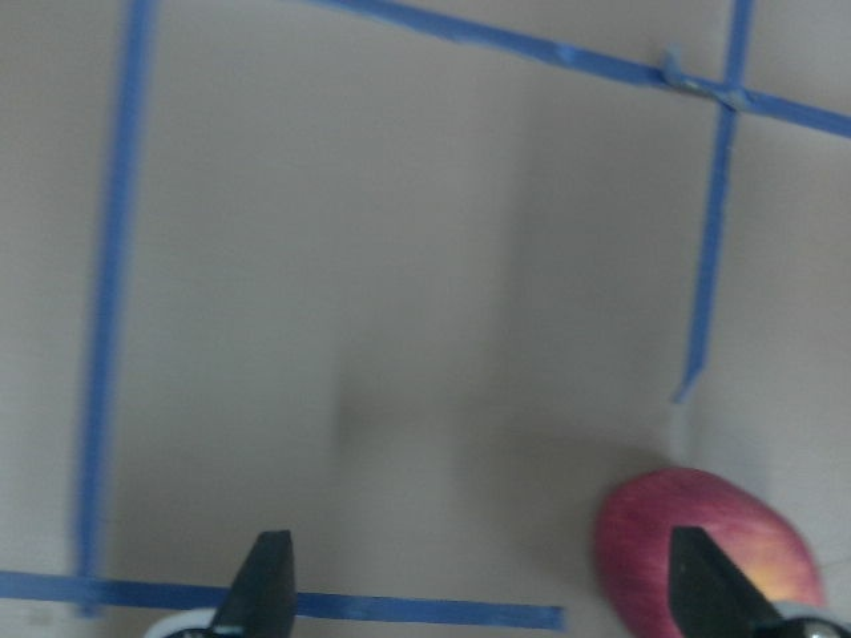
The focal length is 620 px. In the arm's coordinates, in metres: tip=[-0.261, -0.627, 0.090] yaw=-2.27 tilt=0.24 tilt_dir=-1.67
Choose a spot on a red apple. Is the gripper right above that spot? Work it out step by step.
Red apple: at (657, 501)
Spot straight below the gripper: (416, 465)
Error right in the picture ≈ 0.095 m
Error up in the picture ≈ -0.015 m
Picture right, in the arm's axes = (cos(yaw), sin(yaw)) = (cos(-2.27), sin(-2.27)) = (-0.644, -0.765)
Picture up, in the arm's axes = (-sin(yaw), cos(yaw)) = (0.765, -0.644)
Move = error right × picture right + error up × picture up = 0.095 × (-0.644, -0.765) + (-0.015) × (0.765, -0.644) = (-0.073, -0.063) m
New position = tip + move = (-0.261, -0.627) + (-0.073, -0.063) = (-0.334, -0.690) m
Length of the move = √((-0.073)² + (-0.063)²) = 0.096 m
Lined up (within 0.02 m)? 0.096 ≥ 0.02, so no
